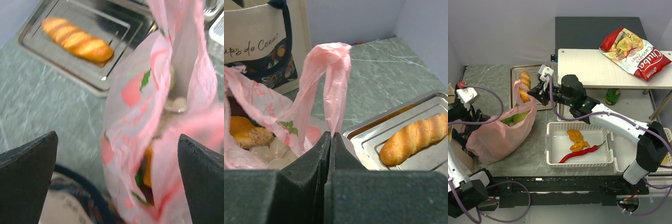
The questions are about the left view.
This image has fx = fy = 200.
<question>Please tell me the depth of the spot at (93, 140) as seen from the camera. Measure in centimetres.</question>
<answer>Around 46.3 cm.</answer>
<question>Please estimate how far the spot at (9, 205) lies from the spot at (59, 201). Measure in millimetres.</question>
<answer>About 183 mm apart.</answer>
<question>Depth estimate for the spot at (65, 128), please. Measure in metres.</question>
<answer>I'd say 0.489 m.</answer>
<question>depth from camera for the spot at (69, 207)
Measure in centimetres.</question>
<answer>I'd say 25.7 cm.</answer>
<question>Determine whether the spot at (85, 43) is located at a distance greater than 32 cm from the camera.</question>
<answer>Yes</answer>
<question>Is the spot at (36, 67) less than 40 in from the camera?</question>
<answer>Yes</answer>
